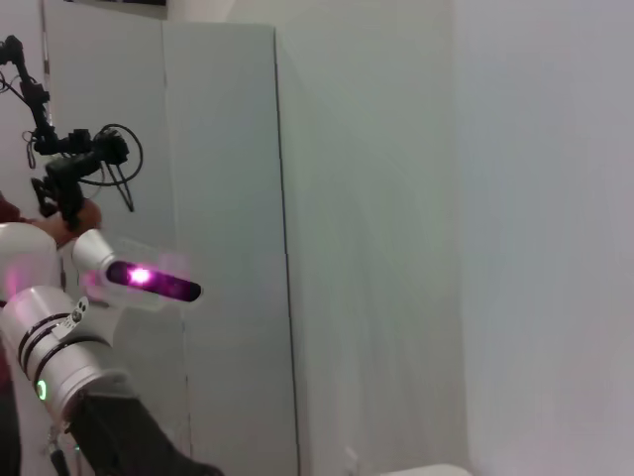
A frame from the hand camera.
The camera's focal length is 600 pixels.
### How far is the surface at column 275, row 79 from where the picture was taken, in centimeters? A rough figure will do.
208 cm

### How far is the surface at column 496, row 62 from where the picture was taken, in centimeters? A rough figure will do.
74 cm

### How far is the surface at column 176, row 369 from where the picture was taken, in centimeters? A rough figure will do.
203 cm

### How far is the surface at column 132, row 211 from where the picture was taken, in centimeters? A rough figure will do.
196 cm

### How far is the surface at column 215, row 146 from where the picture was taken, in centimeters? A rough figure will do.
203 cm

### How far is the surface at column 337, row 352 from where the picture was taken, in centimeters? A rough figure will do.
170 cm

